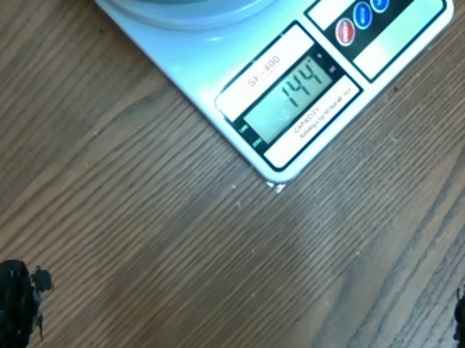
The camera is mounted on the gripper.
How wide does the hand have to open to take the display at (298,90)? No need to be exact. Write numbers in words. Two centimetres.
The display at (298,90): how long? No need to be exact. Write numbers in words. Five centimetres.
Distance of the scale at (281,55) from the lens? No need to be exact. Write numbers in words. Twenty-five centimetres.
Checking: how far is the display at (298,90) from my camera right now? No need to be exact. Write numbers in words. Twenty-five centimetres.
